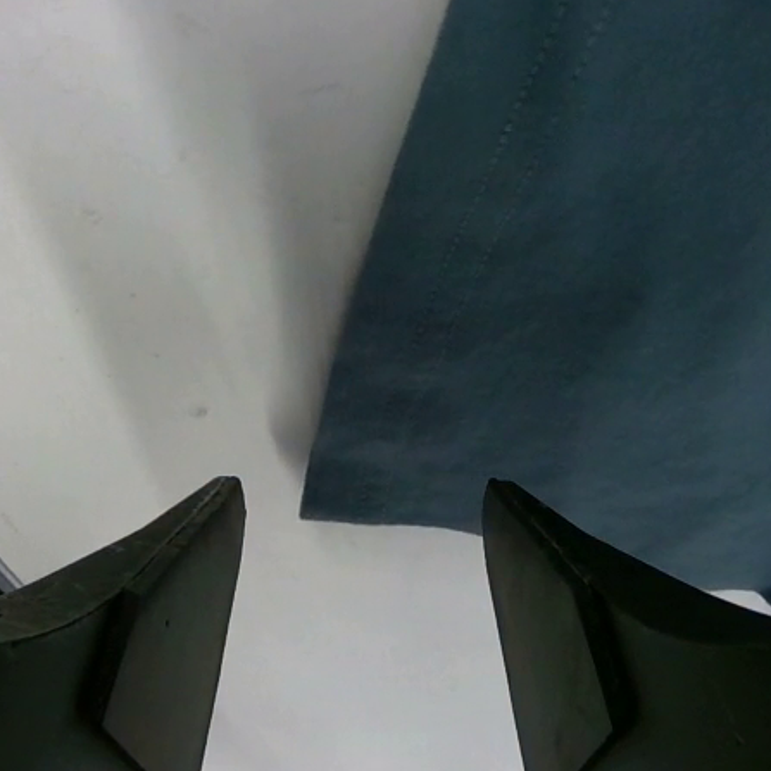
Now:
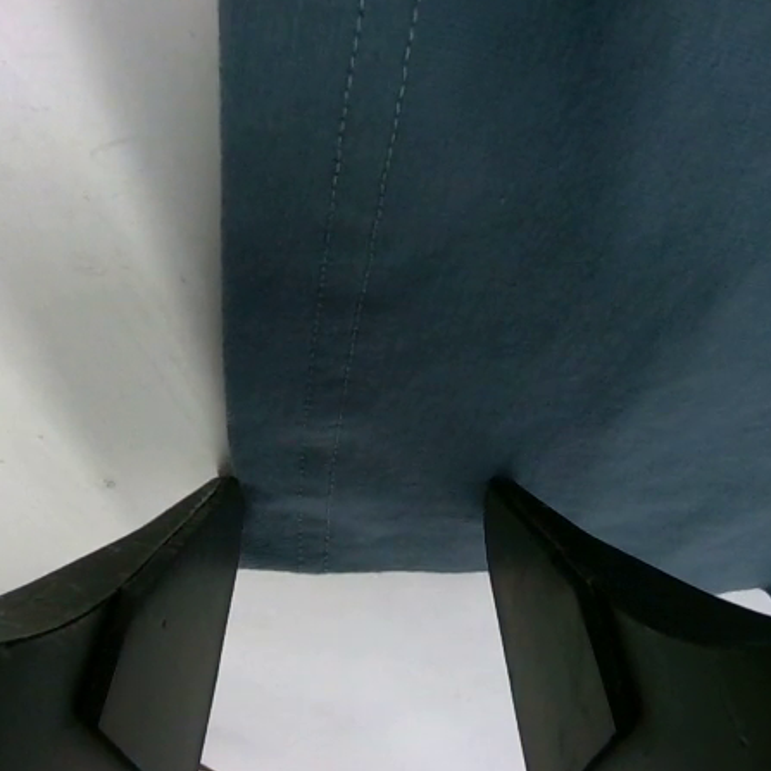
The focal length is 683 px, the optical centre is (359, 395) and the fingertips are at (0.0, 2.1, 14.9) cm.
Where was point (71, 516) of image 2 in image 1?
[156, 443]
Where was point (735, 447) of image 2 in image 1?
[764, 439]
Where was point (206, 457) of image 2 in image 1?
[296, 395]
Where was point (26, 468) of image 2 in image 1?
[131, 386]
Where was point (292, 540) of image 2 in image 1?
[356, 492]
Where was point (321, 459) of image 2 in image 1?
[407, 403]
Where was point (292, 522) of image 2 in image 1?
[358, 474]
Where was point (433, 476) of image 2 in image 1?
[500, 433]
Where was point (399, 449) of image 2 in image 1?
[478, 400]
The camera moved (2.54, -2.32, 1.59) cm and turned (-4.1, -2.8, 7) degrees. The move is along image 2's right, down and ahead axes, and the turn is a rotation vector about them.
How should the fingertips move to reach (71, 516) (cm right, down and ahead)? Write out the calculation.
Match in image 1: (156, 443)
Lens distortion: small
Corrected for the turn = (156, 443) rotated by (4.1, 2.8, -7) degrees = (197, 416)
Shift in x = 197 − 71 = 126 px
Pixels from centre = 197 − 359 = -162 px
Depth = (focal length × move right − pixels from centre × move ahead) / shift = (683 × 2.54 − (-162) × 1.59) / 126 = (1734.82 − (-257.58)) / 126 = 1992.4 / 126 = 15.8 cm
Right of the camera = (x − centre x) × depth / focal length = (71 − 359) × 15.8 / 683 = -6.7 cm
Down from the camera = (y − centre y) × depth / focal length = (516 − 395) × 15.8 / 683 = 2.8 cm
From the fingertips = (right, down, depth) − fingertips = (-6.7, 2.8, 15.8) − (0.0, 2.1, 14.9) = (-6.7, 0.7, 0.9) cm
Is that point where the fingertips would close? no
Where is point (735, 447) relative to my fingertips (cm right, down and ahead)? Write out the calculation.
Match in image 1: (764, 439)
Lens distortion: small
Corrected for the turn = (764, 439) rotated by (4.1, 2.8, -7) degrees = (810, 337)
Shift in y = 337 − 447 = -110 px
Pixels from centre = 337 − 395 = -58 px
Depth = (focal length × move down − pixels from centre × move ahead) / shift = (683 × (-2.32) − (-58) × 1.59) / (-110) = (-1584.56 − (-92.22)) / (-110) = -1492.34 / (-110) = 13.6 cm
Right of the camera = (x − centre x) × depth / focal length = (735 − 359) × 13.6 / 683 = 7.5 cm
Down from the camera = (y − centre y) × depth / focal length = (447 − 395) × 13.6 / 683 = 1.0 cm
From the fingertips = (right, down, depth) − fingertips = (7.5, 1.0, 13.6) − (0.0, 2.1, 14.9) = (7.5, -1.1, -1.3) cm
Is that point where the fingertips would close? no
